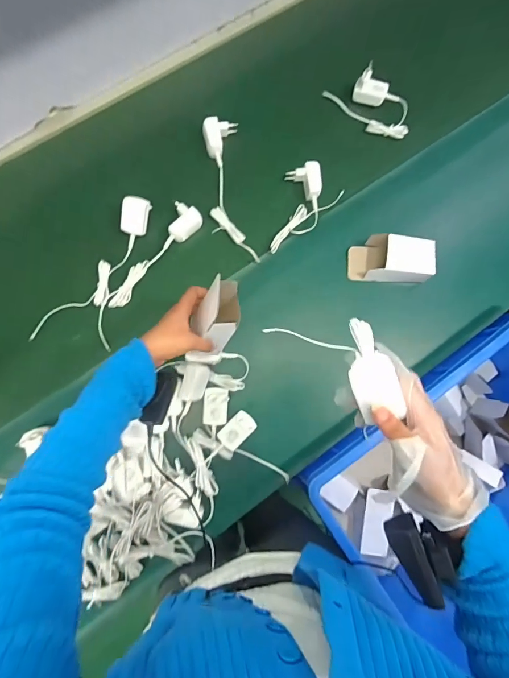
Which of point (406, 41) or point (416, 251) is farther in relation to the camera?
point (406, 41)

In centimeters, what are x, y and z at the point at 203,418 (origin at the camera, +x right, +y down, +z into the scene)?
(-8.4, 13.1, 61.0)

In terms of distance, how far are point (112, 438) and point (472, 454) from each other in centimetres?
80.7

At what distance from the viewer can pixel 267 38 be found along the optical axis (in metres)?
0.708

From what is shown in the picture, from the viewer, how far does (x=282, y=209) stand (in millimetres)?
693

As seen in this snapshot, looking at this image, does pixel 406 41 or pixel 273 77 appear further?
pixel 406 41

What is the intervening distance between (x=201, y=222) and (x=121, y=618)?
658mm

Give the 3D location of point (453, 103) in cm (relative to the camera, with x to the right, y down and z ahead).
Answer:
(46.6, -55.1, 85.5)

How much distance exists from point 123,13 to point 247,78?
241 millimetres

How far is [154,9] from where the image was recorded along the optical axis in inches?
26.05

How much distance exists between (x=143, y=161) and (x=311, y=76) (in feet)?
1.221

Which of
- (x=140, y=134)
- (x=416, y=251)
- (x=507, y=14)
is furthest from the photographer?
(x=507, y=14)

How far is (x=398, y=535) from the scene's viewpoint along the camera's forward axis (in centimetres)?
32.4

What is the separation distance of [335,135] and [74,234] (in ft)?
1.780

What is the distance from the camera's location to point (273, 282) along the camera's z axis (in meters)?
0.776

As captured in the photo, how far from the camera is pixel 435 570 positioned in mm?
310

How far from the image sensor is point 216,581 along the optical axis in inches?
18.76

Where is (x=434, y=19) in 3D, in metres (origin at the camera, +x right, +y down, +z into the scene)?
(0.443, -0.790, 0.897)

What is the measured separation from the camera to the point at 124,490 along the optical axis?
552 millimetres

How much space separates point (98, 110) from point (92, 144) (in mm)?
63

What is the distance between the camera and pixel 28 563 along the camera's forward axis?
0.907 ft

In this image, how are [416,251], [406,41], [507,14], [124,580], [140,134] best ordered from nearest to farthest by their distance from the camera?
[124,580], [416,251], [140,134], [507,14], [406,41]

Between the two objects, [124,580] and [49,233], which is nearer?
[124,580]
